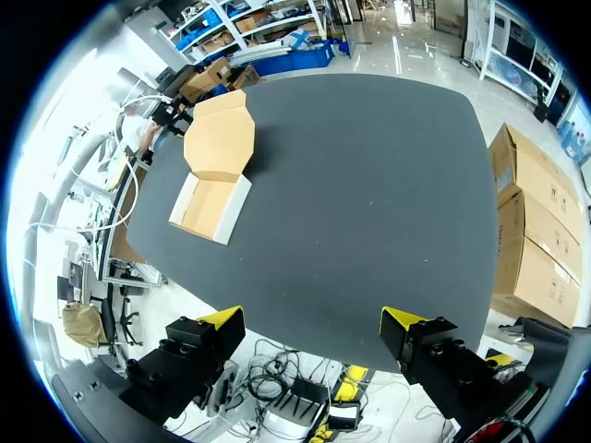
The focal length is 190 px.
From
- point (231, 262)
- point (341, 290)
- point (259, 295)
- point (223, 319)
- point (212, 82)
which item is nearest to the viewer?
point (223, 319)

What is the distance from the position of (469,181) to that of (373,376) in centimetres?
100.8

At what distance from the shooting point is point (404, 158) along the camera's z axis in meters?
0.317

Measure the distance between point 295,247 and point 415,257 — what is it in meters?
0.199

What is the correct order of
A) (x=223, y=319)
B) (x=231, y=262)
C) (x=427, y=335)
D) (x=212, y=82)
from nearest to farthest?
(x=427, y=335)
(x=223, y=319)
(x=231, y=262)
(x=212, y=82)

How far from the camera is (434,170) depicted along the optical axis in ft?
0.965

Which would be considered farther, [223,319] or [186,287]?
[186,287]

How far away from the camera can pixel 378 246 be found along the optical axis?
0.293m

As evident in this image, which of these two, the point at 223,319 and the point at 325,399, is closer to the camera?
the point at 223,319

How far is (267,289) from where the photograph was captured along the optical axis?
0.326 metres

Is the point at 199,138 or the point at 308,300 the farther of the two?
the point at 199,138

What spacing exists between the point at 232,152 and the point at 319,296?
1.057 feet

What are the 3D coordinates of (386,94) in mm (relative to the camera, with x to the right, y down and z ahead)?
(197, -362, 371)

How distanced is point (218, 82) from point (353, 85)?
75.10 inches

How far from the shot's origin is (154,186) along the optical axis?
0.558m

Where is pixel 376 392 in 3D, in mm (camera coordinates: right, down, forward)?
(366, 860, 762)

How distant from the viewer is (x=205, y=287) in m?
0.365

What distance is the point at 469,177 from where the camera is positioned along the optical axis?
0.883ft

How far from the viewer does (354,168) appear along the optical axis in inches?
13.34

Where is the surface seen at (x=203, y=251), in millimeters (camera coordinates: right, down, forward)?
(-238, 35, 391)

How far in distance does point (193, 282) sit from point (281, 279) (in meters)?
0.227

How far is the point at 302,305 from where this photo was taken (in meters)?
0.302

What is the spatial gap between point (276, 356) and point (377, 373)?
0.552 metres
